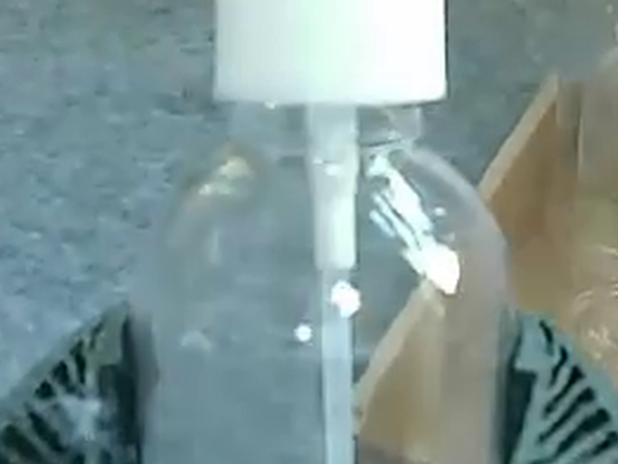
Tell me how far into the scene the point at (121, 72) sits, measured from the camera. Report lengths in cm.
roughly 41.1 centimetres
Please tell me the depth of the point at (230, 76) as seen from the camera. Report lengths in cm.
roughly 10.8 centimetres
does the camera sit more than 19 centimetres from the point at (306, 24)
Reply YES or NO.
NO
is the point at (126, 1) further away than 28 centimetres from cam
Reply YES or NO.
YES
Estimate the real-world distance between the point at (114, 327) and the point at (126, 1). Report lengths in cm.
roughly 35.9 centimetres
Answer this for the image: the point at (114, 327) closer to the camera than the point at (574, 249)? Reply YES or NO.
YES
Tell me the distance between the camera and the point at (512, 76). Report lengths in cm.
roughly 39.4 centimetres
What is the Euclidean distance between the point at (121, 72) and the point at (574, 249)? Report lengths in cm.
roughly 19.4 centimetres
